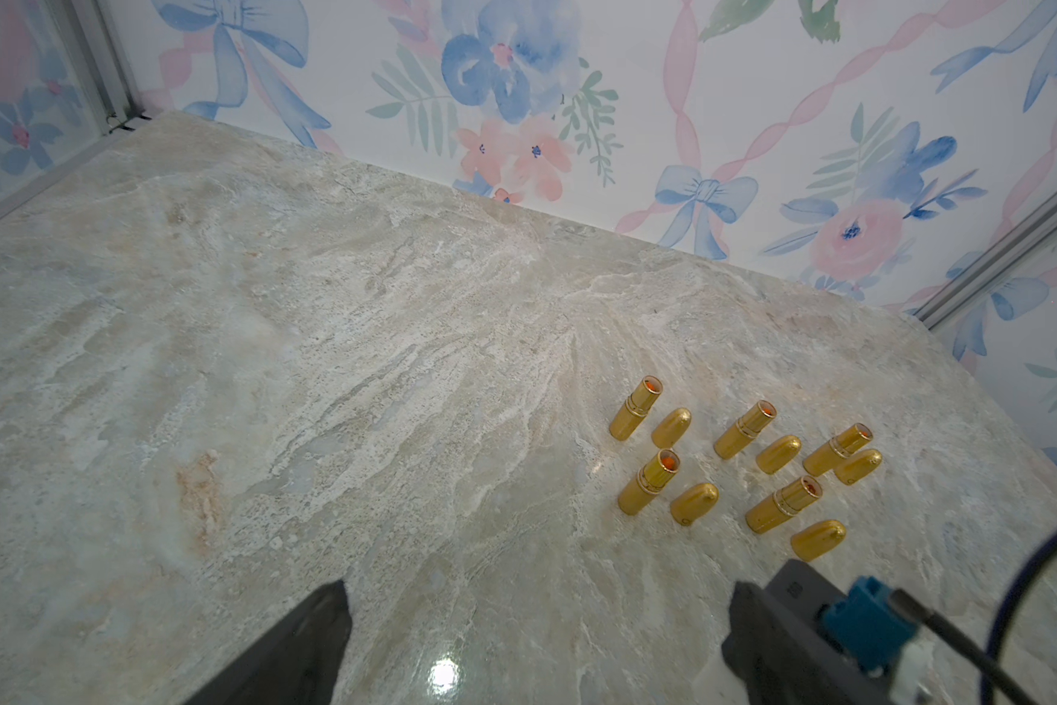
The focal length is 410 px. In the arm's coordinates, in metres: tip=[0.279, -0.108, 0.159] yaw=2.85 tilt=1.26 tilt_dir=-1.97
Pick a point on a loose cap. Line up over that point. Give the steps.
Loose cap: pixel (778, 453)
Spot straight below the gripper: (449, 700)
Error right in the picture ≈ 0.256 m
Error up in the picture ≈ 0.165 m
Picture right, in the arm's axes = (cos(yaw), sin(yaw)) = (cos(2.85), sin(2.85)) = (-0.958, 0.287)
Picture up, in the arm's axes = (-sin(yaw), cos(yaw)) = (-0.287, -0.958)
Move = error right · picture right + error up · picture up = 0.256 · (-0.958, 0.287) + 0.165 · (-0.287, -0.958) = (-0.293, -0.085) m
Target = tip + move = (0.279, -0.108) + (-0.293, -0.085) = (-0.014, -0.193) m
Length of the move = √((-0.293)² + (-0.085)²) = 0.305 m
Lined up to begin with (within 0.02 m)? 0.305 ≥ 0.02, so no
